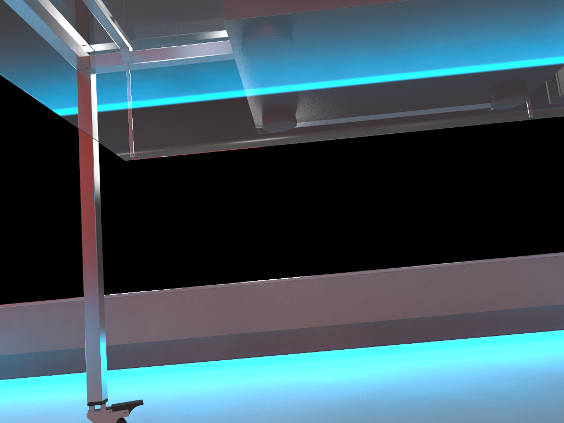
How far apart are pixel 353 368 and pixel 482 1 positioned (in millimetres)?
1036

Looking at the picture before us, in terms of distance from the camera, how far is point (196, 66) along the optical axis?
0.53 meters

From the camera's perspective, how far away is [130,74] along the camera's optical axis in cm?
53

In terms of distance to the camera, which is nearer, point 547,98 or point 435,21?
point 435,21

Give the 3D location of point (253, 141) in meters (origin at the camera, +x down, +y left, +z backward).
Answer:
(-0.12, 0.05, -0.82)

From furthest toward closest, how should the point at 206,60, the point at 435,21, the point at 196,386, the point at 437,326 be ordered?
1. the point at 437,326
2. the point at 196,386
3. the point at 206,60
4. the point at 435,21

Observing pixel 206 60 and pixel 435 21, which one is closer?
pixel 435 21

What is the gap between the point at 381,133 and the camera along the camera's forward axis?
84cm

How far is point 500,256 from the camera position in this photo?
7.43 feet

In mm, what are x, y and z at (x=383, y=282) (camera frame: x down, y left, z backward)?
(217, -307, -1484)

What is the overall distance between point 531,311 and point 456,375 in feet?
2.38

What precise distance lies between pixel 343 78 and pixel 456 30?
142mm

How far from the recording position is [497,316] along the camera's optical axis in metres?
1.65

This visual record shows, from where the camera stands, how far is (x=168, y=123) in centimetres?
69

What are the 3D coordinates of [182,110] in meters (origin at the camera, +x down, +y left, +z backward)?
(-0.13, 0.13, -0.65)

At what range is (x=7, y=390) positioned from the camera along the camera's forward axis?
145 cm

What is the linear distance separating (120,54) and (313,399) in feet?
2.52

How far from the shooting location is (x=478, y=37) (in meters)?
0.52

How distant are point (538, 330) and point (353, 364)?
727 millimetres

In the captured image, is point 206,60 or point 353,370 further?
point 353,370

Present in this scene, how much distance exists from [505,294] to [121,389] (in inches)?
44.5

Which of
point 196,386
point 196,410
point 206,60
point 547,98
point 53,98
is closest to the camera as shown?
point 206,60

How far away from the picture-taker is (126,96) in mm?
587
